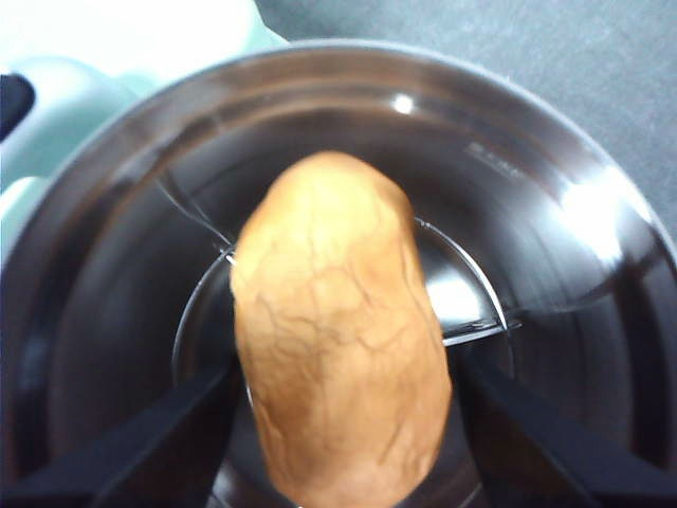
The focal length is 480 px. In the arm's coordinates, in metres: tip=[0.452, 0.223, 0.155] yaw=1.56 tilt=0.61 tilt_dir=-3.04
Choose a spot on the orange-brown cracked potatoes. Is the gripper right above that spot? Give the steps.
Orange-brown cracked potatoes: at (333, 307)
Where the gripper would land: (350, 367)
Gap right in the image: about -0.002 m
Gap up in the image: about 0.012 m
Image right, in the arm's axes = (cos(yaw), sin(yaw)) = (cos(1.56), sin(1.56)) = (0.011, 1.000)
Image up, in the arm's axes = (-sin(yaw), cos(yaw)) = (-1.000, 0.011)
Move = gap right * image right + gap up * image up = -0.002 * (0.011, 1.000) + 0.012 * (-1.000, 0.011) = (-0.012, -0.002) m
Target = tip + move = (0.452, 0.223) + (-0.012, -0.002) = (0.440, 0.221) m
Distance to move = sqrt((-0.012)^2 + (-0.002)^2) = 0.012 m
Lined up (within 0.02 m)? 0.012 < 0.02, so yes
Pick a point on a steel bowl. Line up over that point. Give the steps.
Steel bowl: at (550, 266)
Where the gripper would land: (350, 367)
Gap right in the image: about 0.052 m
Gap up in the image: about 0.027 m
Image right, in the arm's axes = (cos(yaw), sin(yaw)) = (cos(1.56), sin(1.56)) = (0.011, 1.000)
Image up, in the arm's axes = (-sin(yaw), cos(yaw)) = (-1.000, 0.011)
Move = gap right * image right + gap up * image up = 0.052 * (0.011, 1.000) + 0.027 * (-1.000, 0.011) = (-0.026, 0.052) m
Target = tip + move = (0.452, 0.223) + (-0.026, 0.052) = (0.426, 0.275) m
Distance to move = sqrt((-0.026)^2 + 0.052^2) = 0.058 m
Lined up to begin with (within 0.02 m)? 0.058 >= 0.02, so no
